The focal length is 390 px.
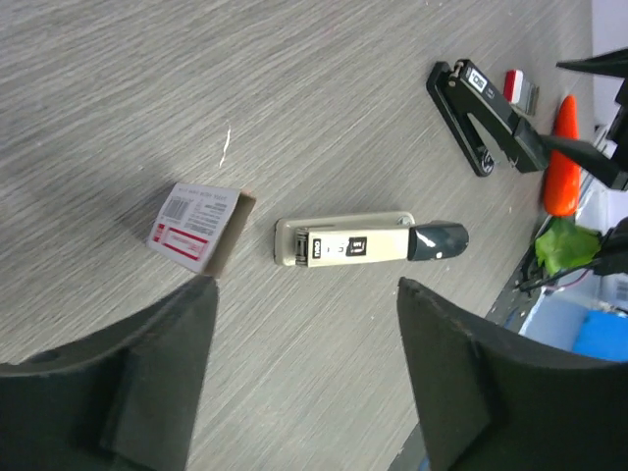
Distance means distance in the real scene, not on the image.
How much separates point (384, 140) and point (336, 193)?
0.068 m

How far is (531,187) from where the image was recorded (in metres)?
0.544

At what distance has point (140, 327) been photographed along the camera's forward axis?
92 millimetres

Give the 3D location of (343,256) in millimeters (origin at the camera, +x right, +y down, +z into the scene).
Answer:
(19, 12, 254)

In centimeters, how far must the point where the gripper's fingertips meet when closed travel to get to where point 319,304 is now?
15.5

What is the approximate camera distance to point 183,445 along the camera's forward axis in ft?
0.358

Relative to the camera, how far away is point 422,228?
0.280 metres

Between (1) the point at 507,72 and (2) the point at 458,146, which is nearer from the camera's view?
(2) the point at 458,146

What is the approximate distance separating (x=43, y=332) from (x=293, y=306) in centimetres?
15.3

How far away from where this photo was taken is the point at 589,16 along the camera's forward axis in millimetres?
594

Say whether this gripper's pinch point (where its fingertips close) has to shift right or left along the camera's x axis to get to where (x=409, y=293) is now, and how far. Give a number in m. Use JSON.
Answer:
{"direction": "right", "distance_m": 0.035}

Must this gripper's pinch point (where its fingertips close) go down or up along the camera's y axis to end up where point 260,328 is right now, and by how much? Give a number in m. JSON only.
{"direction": "down", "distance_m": 0.045}

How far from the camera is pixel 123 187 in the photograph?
0.643 feet

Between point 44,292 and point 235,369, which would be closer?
point 44,292

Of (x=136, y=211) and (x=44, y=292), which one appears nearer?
(x=44, y=292)

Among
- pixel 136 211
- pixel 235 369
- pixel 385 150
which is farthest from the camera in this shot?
pixel 385 150

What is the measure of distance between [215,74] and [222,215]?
100 mm

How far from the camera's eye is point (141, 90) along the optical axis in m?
0.195

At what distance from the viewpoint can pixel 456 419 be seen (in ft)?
0.296

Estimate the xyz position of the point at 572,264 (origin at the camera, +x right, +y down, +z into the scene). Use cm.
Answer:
(38.2, 4.0, 56.6)

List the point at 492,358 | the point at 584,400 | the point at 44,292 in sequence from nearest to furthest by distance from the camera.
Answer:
1. the point at 584,400
2. the point at 492,358
3. the point at 44,292

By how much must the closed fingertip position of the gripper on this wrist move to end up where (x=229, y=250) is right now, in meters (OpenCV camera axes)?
(-0.033, -0.013, 0.013)

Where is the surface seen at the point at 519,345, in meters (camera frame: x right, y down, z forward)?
(0.043, 0.023, 0.080)

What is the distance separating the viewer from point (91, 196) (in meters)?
0.187

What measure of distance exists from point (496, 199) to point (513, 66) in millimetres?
159

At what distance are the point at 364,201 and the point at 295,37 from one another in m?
0.133

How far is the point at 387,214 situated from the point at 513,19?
0.994 feet
